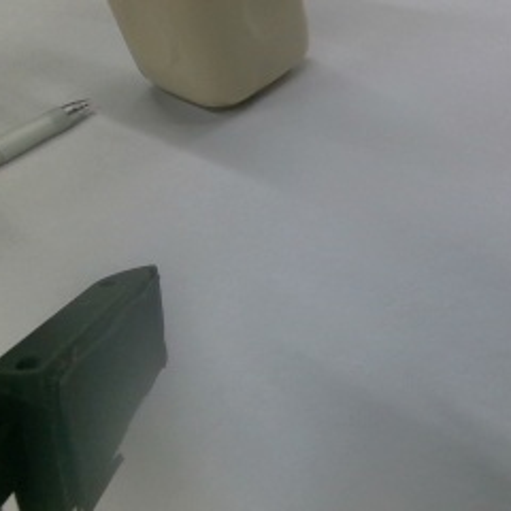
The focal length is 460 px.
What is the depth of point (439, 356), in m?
0.144
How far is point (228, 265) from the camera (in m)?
0.177
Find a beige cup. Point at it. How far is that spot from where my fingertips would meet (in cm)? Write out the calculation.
Where the fingertips would meet: at (359, 281), depth ≈ 11.2 cm
Beige cup: at (211, 47), depth ≈ 21.3 cm
Ahead = object depth - fingertip depth = 21.3 - 11.2 = 10.1 cm
Right of the fingertips ≈ -6.0 cm
Down from the fingertips ≈ -10.2 cm
Distance = √(ahead² + right² + down²) = √(10.1² + (-6.0)² + (-10.2)²) = 15.6 cm
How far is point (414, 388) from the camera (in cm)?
13.8
